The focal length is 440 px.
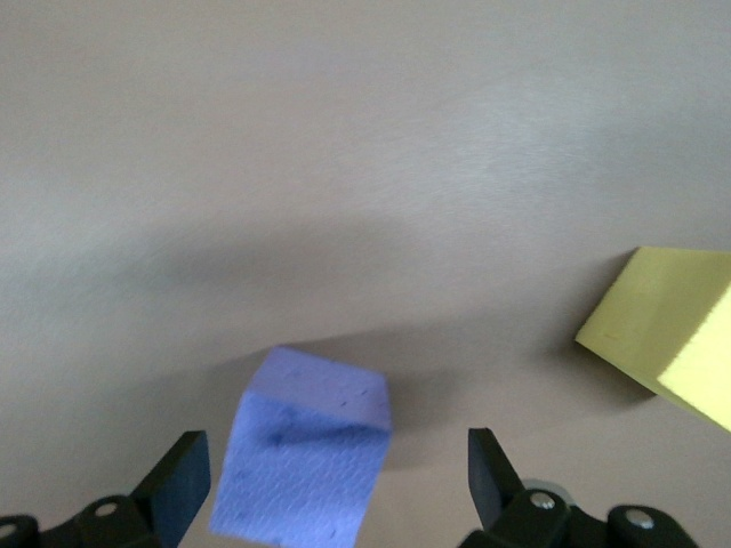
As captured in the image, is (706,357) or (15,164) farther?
(15,164)

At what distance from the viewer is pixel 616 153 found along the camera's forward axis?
0.713ft

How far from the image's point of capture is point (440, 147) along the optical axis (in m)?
0.215

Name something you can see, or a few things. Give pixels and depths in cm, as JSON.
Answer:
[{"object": "yellow cube", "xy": [668, 341], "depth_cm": 17.1}, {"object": "purple foam cube", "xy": [303, 461], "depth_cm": 17.0}, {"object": "brown worktop", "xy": [343, 148], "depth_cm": 21.4}]

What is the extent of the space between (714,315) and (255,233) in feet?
0.641

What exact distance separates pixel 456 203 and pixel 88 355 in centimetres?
20.3

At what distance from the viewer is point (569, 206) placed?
22.0 cm

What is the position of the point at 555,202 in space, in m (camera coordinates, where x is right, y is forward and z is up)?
(0.094, 0.220, 0.037)

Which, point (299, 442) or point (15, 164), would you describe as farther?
point (15, 164)

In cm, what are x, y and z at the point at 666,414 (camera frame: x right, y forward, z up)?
(16.1, 23.7, -7.5)

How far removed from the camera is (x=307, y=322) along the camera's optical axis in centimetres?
22.5

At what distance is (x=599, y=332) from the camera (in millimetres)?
213

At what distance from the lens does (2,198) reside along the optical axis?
0.702 feet

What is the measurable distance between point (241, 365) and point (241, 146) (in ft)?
0.361

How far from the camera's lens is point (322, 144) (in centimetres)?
21.4

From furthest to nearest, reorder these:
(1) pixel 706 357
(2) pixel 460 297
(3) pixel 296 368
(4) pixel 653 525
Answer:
(2) pixel 460 297 → (3) pixel 296 368 → (1) pixel 706 357 → (4) pixel 653 525

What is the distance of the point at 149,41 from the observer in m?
0.206

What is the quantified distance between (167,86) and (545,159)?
0.186 metres
